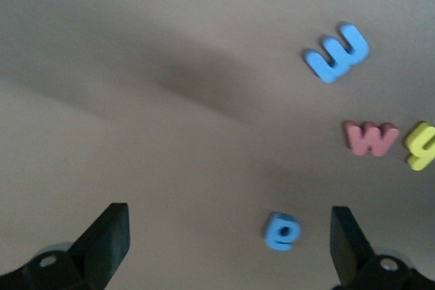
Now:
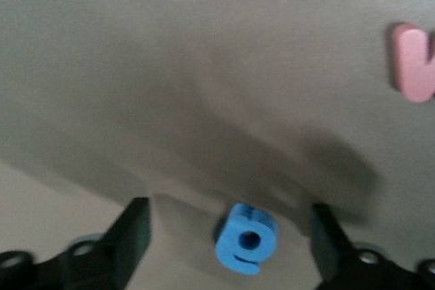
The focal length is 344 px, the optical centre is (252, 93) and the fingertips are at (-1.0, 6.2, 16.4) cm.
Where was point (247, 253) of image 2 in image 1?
[283, 238]
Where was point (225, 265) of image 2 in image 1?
[270, 246]
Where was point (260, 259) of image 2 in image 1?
[290, 240]
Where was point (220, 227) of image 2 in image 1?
[266, 226]
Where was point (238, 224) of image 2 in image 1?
[277, 222]
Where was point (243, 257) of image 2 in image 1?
[280, 241]
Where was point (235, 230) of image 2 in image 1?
[276, 226]
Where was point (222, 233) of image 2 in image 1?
[268, 228]
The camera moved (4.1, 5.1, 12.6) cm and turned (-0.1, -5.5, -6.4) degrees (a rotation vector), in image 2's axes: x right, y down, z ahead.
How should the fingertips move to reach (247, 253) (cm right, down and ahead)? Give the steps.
Match in image 1: (283, 238)
Lens distortion: small
Corrected for the turn = (283, 238) rotated by (0.1, 5.5, 6.4) degrees = (300, 243)
Shift in x = 300 - 247 = 53 px
Pixels from centre = 300 - 252 = 48 px
Depth = (focal length * move right - pixels from centre * move ahead) / shift = (344 * 4.1 - 48 * 12.6) / 53 = (1410.4 - 604.8) / 53 = 805.6 / 53 = 15.2 cm
Right of the camera = (x - centre x) * depth / focal length = (247 - 252) * 15.2 / 344 = -0.2 cm
Down from the camera = (y - centre y) * depth / focal length = (253 - 93) * 15.2 / 344 = 7.1 cm
From the fingertips = (right, down, depth) - fingertips = (-0.2, 7.1, 15.2) - (-1.0, 6.2, 16.4) = (0.8, 0.9, -1.2) cm
Between the fingers? yes
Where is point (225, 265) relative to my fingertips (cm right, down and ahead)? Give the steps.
Match in image 1: (270, 246)
Lens distortion: small
Corrected for the turn = (270, 246) rotated by (0.1, 5.5, 6.4) degrees = (286, 249)
Shift in x = 286 - 225 = 61 px
Pixels from centre = 286 - 252 = 34 px
Depth = (focal length * move right - pixels from centre * move ahead) / shift = (344 * 4.1 - 34 * 12.6) / 61 = (1410.4 - 428.4) / 61 = 982 / 61 = 16.1 cm
Right of the camera ~ -1.2 cm
Down from the camera ~ 8.2 cm
From the fingertips = (right, down, depth) - fingertips = (-1.2, 8.2, 16.1) - (-1.0, 6.2, 16.4) = (-0.2, 2.0, -0.3) cm
Between the fingers? no
